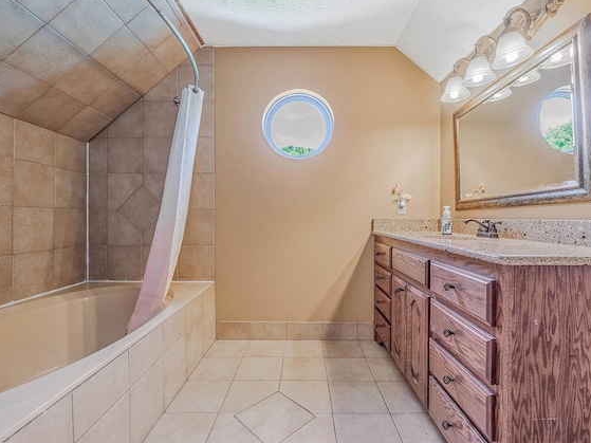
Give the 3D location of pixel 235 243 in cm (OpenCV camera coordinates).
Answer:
(-46, 17, 219)

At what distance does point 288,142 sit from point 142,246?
1371 millimetres

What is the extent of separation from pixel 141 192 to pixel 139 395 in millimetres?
1436

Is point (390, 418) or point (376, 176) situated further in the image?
point (376, 176)

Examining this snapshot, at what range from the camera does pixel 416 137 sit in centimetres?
215

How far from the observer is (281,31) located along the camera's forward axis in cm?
199

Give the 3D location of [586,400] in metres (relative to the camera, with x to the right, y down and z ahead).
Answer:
(0.82, 0.50, 0.79)

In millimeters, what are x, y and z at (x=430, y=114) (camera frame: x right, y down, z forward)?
(1031, -812, 2149)

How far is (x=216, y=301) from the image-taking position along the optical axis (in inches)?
86.7

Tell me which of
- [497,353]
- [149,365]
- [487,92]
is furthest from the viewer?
[487,92]

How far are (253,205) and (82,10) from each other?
138 cm

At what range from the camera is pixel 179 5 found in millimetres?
1748

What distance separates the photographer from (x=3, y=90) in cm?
143

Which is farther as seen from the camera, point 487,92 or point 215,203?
point 215,203

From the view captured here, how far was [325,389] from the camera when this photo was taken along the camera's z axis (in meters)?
1.57

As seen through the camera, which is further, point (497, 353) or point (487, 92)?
point (487, 92)

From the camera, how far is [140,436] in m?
1.19

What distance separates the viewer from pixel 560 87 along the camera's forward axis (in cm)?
117

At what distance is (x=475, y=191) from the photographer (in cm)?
177

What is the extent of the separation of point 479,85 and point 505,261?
132cm

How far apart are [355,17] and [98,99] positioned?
5.73 ft

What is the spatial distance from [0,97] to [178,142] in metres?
0.83

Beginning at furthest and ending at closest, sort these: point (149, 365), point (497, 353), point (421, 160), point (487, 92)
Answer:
point (421, 160)
point (487, 92)
point (149, 365)
point (497, 353)
